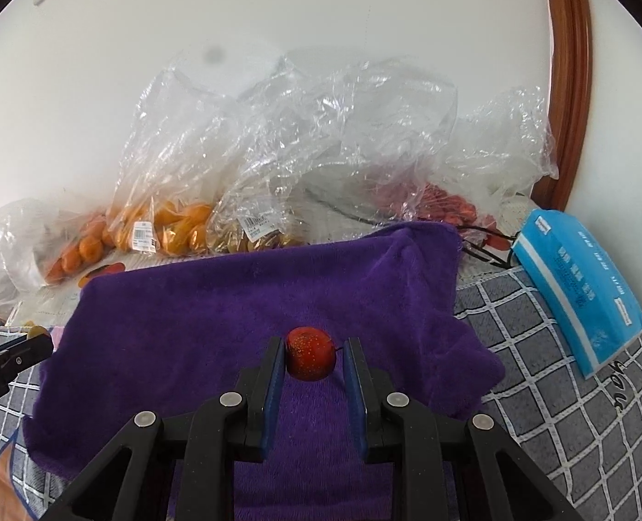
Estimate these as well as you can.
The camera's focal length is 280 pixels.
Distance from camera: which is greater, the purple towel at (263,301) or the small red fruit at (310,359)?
The purple towel

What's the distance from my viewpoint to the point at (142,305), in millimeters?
Around 235 mm

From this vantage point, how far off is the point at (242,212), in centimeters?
Around 27.8 cm

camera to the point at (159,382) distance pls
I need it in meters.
Around 0.186 m

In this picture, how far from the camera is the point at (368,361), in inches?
Around 7.5 in

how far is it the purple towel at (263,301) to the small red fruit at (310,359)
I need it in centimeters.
Around 13.5 cm

